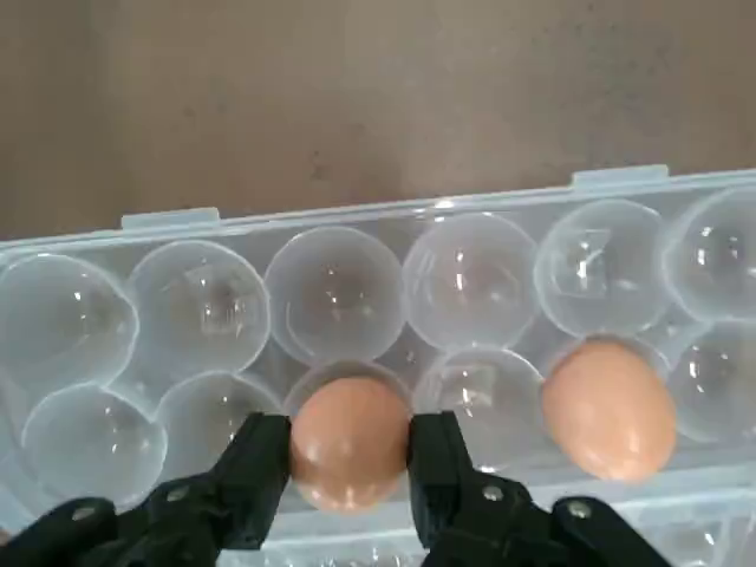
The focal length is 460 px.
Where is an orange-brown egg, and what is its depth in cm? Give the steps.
Position in the image: (350, 440)
Endpoints: (343, 509), (355, 377)
Apparent span = sqrt((355 - 343)**2 + (509 - 377)**2) = 133 px
Real span ~ 3.7 cm
Distance from the camera = focal length * real span / apparent span = 460 * 3.7 / 133 = 12.8 cm
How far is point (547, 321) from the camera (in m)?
0.166
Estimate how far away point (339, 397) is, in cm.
13.4
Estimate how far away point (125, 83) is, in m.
0.166
